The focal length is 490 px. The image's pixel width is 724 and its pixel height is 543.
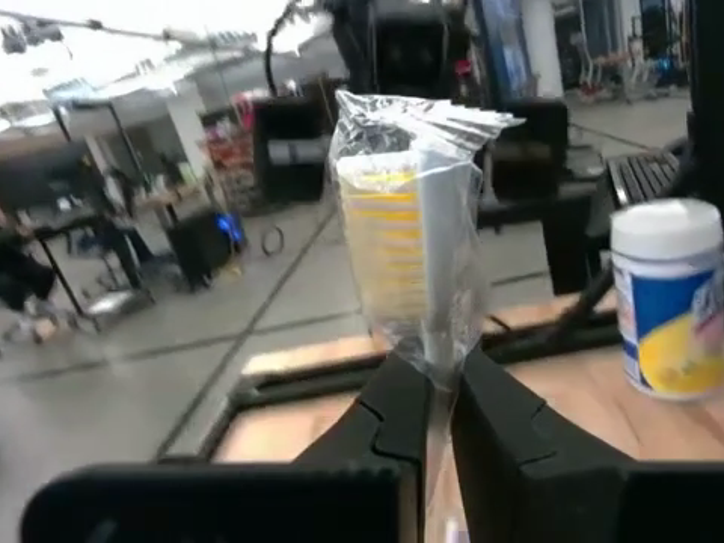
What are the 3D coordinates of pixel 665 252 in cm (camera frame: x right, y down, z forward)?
(30.9, -1.9, 47.6)

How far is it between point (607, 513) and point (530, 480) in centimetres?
1.6

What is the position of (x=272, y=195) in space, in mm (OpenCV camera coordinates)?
(-53, -45, 293)

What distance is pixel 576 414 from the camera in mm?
578

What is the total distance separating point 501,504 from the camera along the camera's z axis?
65 mm

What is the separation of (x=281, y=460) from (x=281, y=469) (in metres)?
0.647

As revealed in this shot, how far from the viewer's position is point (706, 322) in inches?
19.25

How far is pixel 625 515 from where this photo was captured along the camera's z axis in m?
0.037

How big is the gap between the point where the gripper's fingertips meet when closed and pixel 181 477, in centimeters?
7.9

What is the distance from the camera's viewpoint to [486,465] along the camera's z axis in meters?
0.071

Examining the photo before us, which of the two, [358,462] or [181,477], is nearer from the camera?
[181,477]

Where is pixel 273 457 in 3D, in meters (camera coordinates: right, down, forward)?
(-0.114, 0.243, 0.641)

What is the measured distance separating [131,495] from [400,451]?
0.033 m

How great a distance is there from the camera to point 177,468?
0.036m

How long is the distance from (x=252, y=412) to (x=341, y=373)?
0.479 ft

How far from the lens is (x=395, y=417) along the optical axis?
0.227ft

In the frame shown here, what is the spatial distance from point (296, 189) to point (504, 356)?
0.500 m

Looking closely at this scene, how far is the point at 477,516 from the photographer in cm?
7.7

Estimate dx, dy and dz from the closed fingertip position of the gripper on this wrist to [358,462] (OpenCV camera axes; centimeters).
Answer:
(-1.7, 0.3, -5.1)

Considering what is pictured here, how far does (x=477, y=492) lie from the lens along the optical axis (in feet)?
0.252
